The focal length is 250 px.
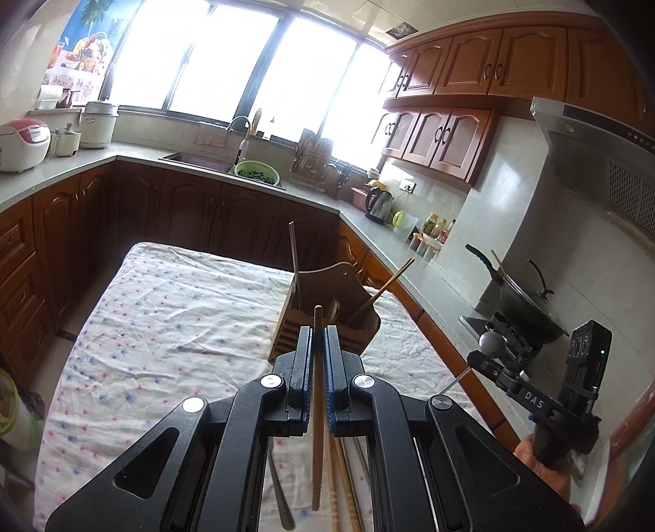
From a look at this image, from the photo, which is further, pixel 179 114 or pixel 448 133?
pixel 179 114

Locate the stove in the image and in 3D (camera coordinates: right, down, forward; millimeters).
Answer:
(513,335), at (667, 226, 634)

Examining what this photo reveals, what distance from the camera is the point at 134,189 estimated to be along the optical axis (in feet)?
3.742

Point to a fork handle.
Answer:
[283, 502]

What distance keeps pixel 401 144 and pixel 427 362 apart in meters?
1.478

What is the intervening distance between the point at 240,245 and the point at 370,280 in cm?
82.6

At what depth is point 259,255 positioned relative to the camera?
1.565 metres

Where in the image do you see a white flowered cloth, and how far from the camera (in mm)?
[163,327], 362 mm

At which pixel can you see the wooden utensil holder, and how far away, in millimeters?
(355, 337), 383 millimeters

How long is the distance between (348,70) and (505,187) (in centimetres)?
171.7

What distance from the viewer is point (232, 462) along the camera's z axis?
4.2 centimetres

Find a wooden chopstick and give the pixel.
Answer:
(317, 409)

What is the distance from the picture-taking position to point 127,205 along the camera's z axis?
117.1cm

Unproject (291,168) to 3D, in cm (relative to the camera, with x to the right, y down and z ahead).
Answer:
(-16.7, -71.0, 170.0)

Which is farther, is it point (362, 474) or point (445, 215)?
point (445, 215)

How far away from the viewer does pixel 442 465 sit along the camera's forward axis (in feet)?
0.135

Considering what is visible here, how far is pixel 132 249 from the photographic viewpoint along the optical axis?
1.634ft

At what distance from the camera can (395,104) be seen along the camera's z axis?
154.8cm

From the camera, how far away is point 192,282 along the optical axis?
1.630 ft

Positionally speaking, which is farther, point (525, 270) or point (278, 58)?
point (278, 58)

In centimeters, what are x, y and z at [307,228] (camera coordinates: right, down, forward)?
(-4.6, -24.5, 153.5)

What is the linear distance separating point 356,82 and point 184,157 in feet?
5.183
